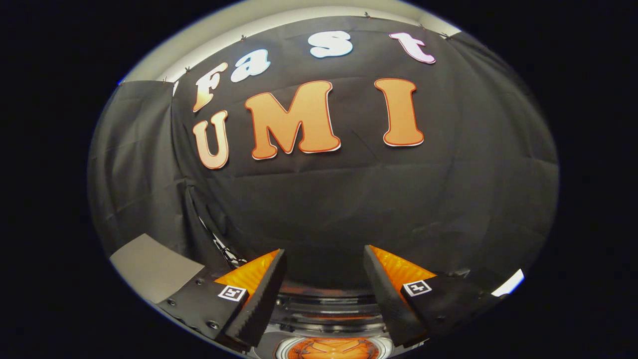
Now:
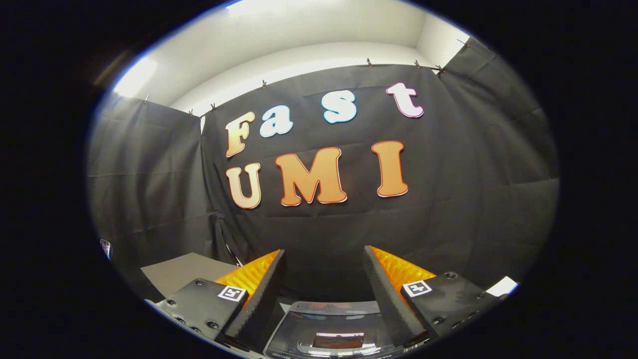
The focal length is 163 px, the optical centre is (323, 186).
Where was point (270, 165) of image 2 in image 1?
[239, 111]
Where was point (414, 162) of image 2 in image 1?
[429, 109]
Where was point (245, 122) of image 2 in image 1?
[216, 73]
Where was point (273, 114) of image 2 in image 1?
[248, 59]
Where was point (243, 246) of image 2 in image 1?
[220, 218]
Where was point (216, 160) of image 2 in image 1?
[185, 120]
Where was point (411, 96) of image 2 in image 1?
[420, 46]
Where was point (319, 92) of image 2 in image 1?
[305, 34]
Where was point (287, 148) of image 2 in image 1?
[261, 88]
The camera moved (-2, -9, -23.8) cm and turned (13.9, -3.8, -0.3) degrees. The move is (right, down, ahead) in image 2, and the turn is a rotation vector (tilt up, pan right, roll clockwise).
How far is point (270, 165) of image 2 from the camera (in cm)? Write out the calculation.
Same point in image 1: (239, 111)
Lens distortion: too large to triangulate
Depth ≈ 95.6 cm
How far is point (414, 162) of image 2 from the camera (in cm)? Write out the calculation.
Same point in image 1: (429, 109)
Lens distortion: too large to triangulate
Depth ≈ 73.8 cm
